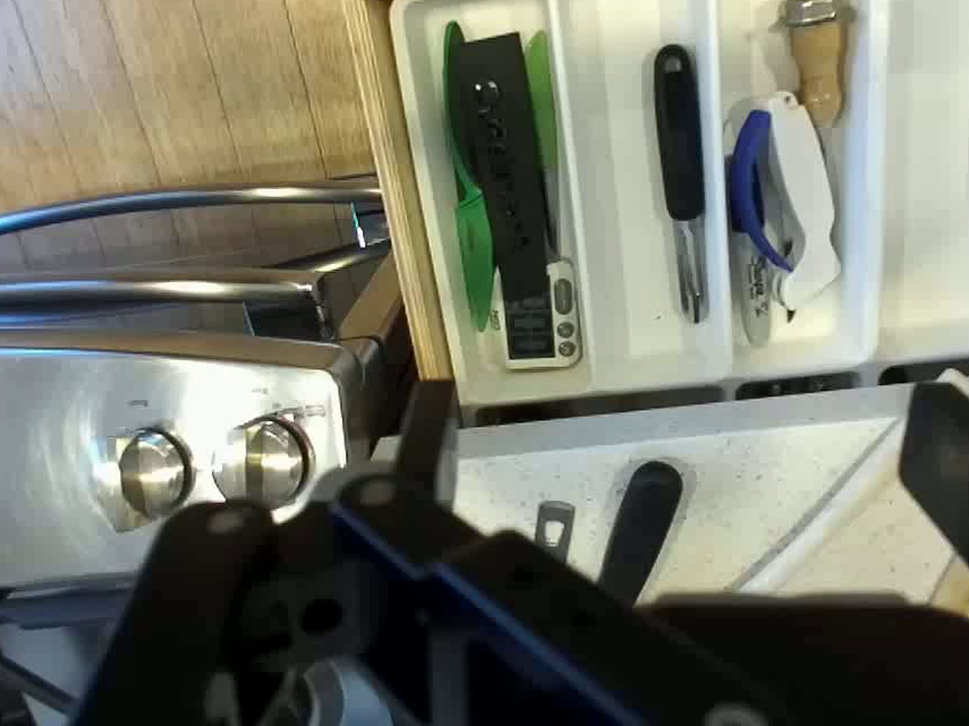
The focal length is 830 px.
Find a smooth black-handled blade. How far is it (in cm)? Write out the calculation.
Location: (678, 101)
Edges: (673, 44), (683, 219)
Size in pixels = √((683 − 673)² + (219 − 44)²) = 175 px
True size ≈ 11.3 cm
Depth = focal length × true size / size in pixels = 830 × 11.3 / 175 = 53.6 cm
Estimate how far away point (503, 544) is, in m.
0.097
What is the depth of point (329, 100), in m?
1.324
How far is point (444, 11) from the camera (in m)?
0.520
